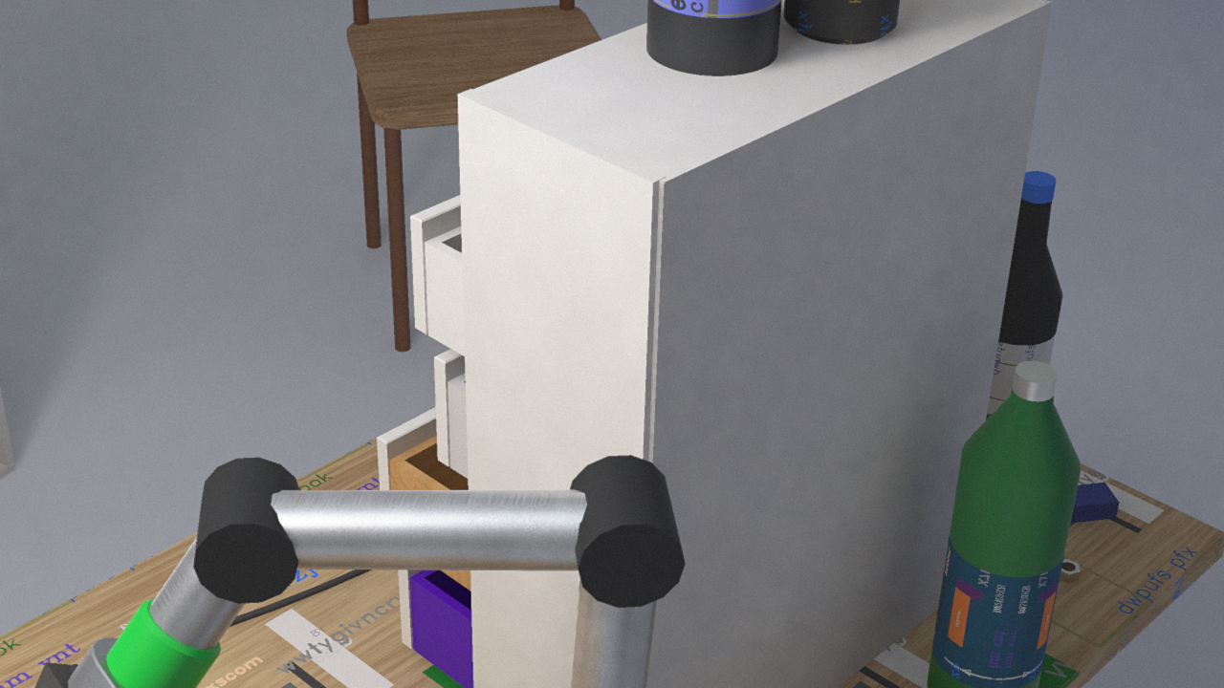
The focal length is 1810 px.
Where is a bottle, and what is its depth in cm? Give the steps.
Location: (1006, 542)
Edges: (951, 519), (1067, 537)
Apparent span = √((1067 − 951)² + (537 − 519)²) = 117 px
Physical span ≈ 8.7 cm
Distance from the camera = focal length × physical span ÷ apparent span = 1810 × 8.7 ÷ 117 = 134.6 cm
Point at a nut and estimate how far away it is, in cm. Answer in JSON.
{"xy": [1069, 571], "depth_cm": 159.9}
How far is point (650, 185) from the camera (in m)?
1.046
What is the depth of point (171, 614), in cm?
102.0
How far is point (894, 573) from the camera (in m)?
1.478
